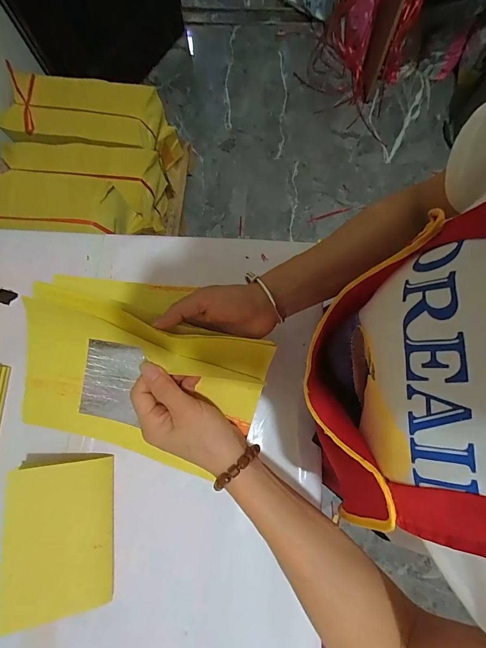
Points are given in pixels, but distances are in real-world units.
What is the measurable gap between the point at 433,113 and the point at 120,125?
149.2 cm

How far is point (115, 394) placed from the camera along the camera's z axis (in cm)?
34.2

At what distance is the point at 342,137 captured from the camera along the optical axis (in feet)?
5.286

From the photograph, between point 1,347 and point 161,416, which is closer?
point 161,416

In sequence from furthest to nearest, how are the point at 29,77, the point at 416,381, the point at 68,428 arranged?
the point at 29,77 → the point at 68,428 → the point at 416,381

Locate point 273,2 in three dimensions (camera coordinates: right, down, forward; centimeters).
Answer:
(15.9, -169.7, 175.8)

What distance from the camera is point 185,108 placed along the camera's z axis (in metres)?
1.610

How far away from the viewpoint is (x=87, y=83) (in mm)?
1098

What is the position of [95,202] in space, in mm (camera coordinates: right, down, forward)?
(-446, -368, 1012)

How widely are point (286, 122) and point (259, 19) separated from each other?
66.8 centimetres

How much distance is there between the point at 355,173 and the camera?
153.5cm

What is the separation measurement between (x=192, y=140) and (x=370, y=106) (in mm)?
898

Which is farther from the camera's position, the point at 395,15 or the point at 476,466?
the point at 395,15

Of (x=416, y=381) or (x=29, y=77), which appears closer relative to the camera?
(x=416, y=381)

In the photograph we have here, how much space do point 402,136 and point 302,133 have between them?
484 millimetres

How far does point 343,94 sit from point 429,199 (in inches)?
69.13

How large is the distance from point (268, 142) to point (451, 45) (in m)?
0.926

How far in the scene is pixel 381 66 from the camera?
162.0 centimetres

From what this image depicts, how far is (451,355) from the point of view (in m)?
0.175

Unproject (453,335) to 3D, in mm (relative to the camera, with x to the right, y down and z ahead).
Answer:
(110, 6, 175)

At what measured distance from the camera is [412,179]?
151.0 centimetres

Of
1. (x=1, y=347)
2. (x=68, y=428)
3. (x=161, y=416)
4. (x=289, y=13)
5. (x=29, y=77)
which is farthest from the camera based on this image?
(x=289, y=13)

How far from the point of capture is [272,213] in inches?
59.70
